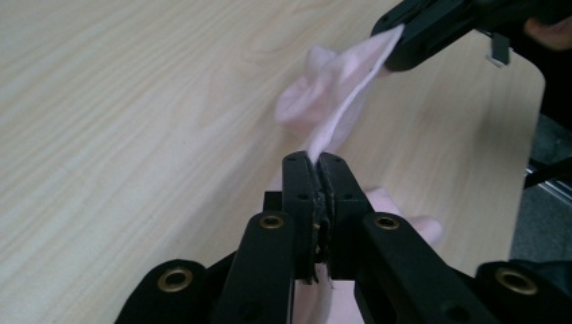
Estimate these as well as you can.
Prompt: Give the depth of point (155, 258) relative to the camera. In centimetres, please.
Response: Close to 17.2 centimetres.

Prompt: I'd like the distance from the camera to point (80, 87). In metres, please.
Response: Looks like 0.207 metres.

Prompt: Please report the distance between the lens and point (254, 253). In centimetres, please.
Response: Point (254, 253) sits about 6.1 centimetres away.

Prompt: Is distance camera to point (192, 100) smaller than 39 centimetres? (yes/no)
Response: Yes

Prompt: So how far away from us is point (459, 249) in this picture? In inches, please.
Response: Approximately 8.5 inches.

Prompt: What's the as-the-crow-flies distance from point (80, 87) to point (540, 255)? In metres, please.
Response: 1.371 metres

